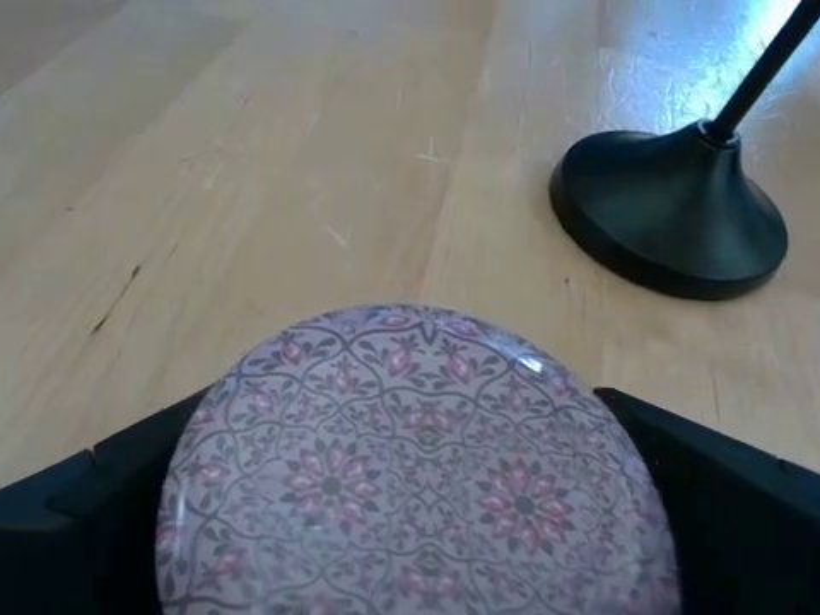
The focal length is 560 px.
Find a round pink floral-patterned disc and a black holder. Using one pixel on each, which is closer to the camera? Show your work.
Round pink floral-patterned disc: at (410, 477), depth ~ 7.1 cm
Black holder: at (660, 207), depth ~ 14.2 cm
Depths: 7.1 < 14.2
Closer: round pink floral-patterned disc
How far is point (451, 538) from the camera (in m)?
0.07
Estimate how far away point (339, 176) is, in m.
0.14
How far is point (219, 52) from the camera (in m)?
0.17
